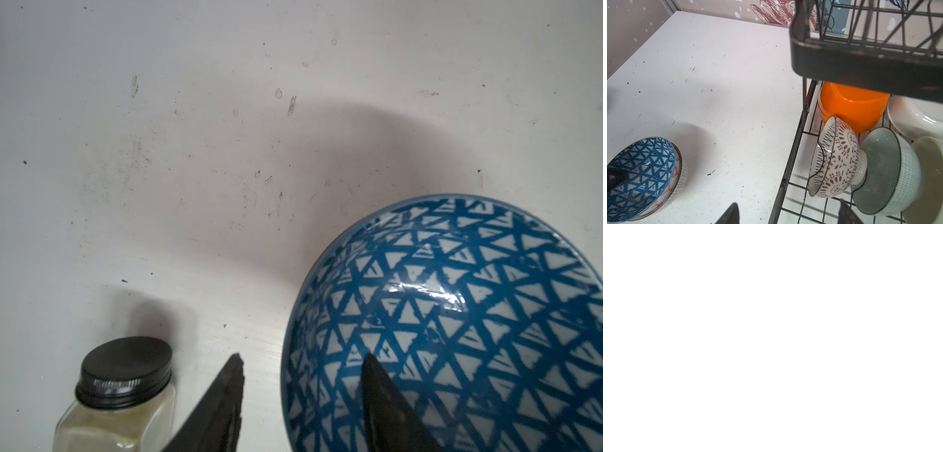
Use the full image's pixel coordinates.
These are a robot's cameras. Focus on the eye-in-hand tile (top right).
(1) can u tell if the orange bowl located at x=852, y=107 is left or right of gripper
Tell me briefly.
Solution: Right.
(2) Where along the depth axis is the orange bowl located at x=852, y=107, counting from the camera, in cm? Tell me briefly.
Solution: Estimated at 23.0 cm.
